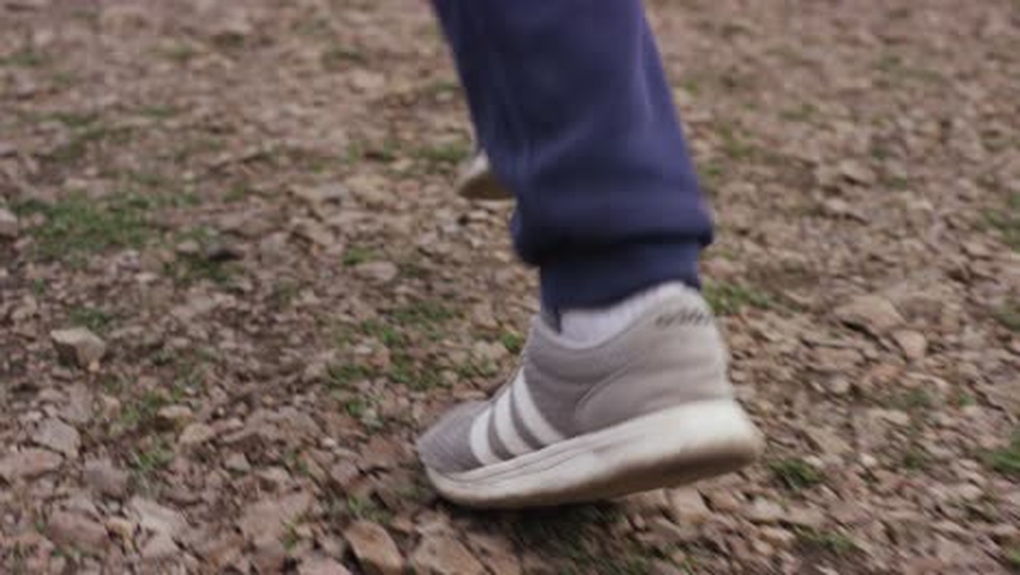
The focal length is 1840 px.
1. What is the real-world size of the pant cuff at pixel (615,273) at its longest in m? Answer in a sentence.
The real-world length of the pant cuff at pixel (615,273) comes to approximately 0.13 m.
